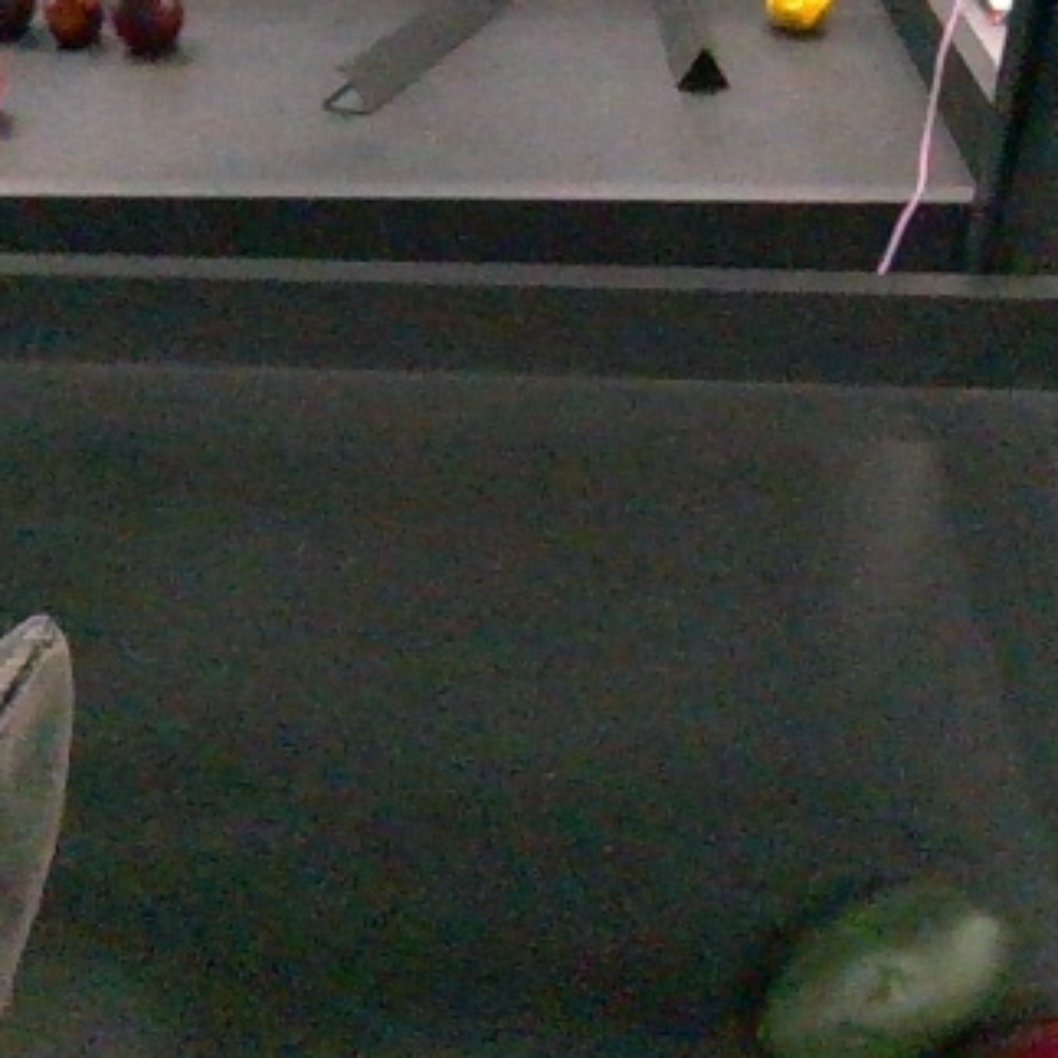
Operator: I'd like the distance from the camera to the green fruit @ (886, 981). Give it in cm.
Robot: 45.5
